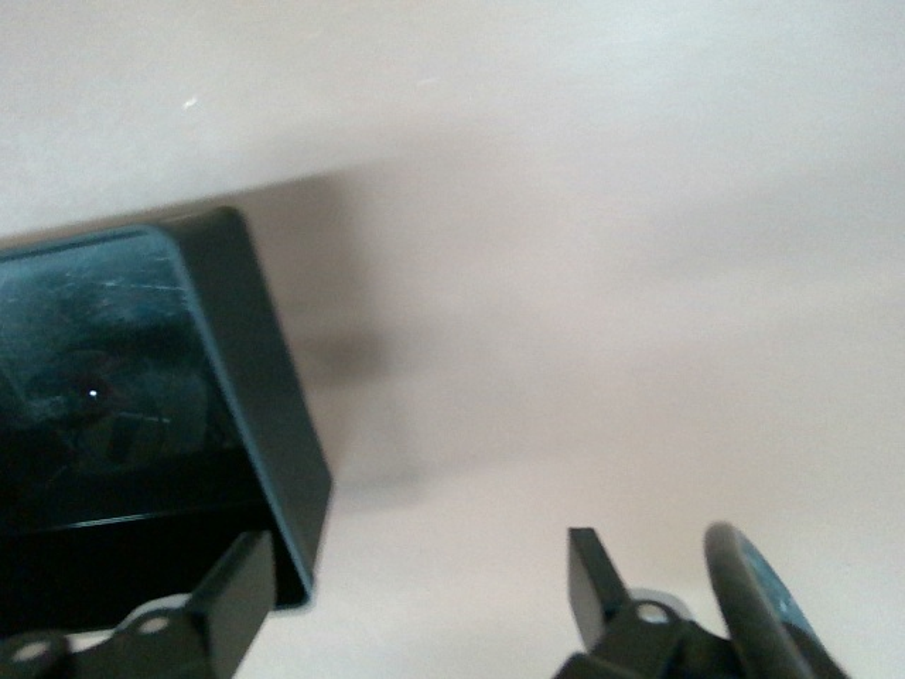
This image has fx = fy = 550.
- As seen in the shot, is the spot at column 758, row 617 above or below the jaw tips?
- Below
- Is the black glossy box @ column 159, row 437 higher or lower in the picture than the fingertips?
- Higher
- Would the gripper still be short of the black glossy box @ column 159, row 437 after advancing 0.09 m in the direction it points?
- Yep
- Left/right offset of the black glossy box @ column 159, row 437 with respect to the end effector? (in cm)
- 19 cm to the left
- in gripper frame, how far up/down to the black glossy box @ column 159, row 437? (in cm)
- 3 cm down
